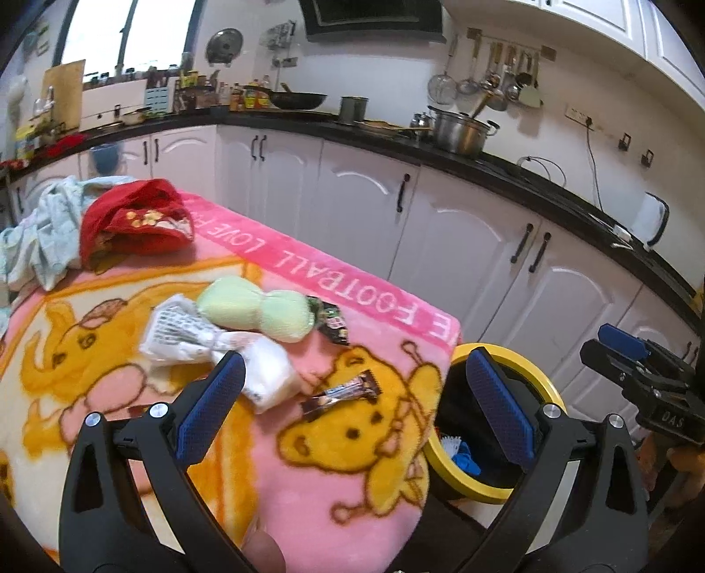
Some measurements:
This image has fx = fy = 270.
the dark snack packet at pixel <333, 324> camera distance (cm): 30.8
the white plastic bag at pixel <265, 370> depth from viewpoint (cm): 19.8
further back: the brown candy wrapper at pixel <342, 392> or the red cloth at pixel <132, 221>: red cloth
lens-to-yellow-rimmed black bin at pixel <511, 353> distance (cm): 40.6
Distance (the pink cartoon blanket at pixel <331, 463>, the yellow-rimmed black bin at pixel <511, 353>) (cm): 36.8
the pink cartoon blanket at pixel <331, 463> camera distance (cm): 19.1
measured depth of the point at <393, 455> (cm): 20.4
